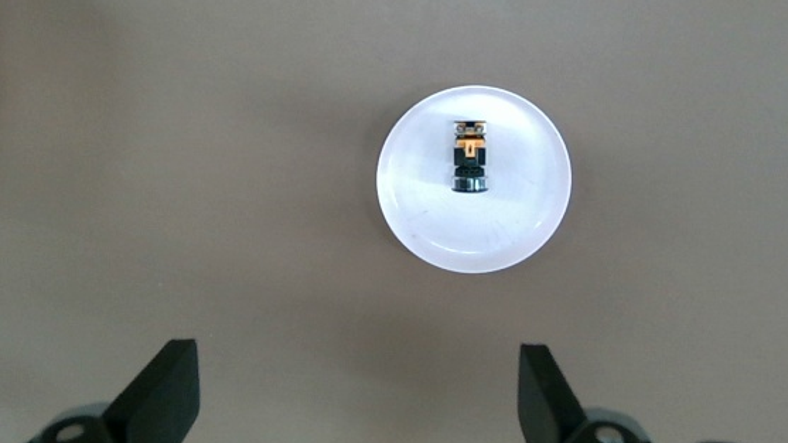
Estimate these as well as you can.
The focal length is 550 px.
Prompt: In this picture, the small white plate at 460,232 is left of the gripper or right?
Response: Right.

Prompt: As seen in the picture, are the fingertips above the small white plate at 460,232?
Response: No.

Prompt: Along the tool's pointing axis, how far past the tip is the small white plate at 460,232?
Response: 384 millimetres.

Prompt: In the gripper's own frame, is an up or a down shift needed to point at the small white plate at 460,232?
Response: Down.

